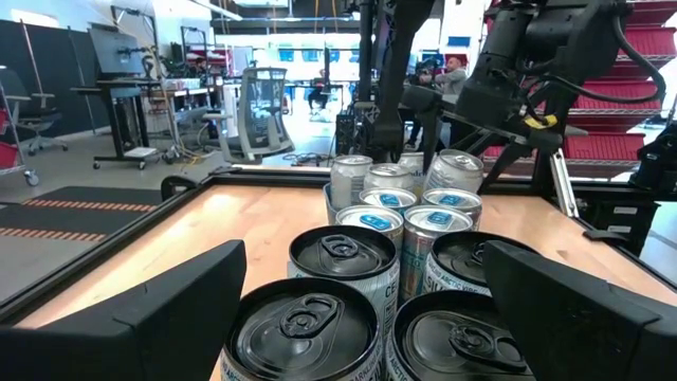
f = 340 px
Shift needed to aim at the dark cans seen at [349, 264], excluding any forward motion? left by 6mm, then down by 38mm
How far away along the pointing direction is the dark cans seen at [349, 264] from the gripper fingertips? around 56mm
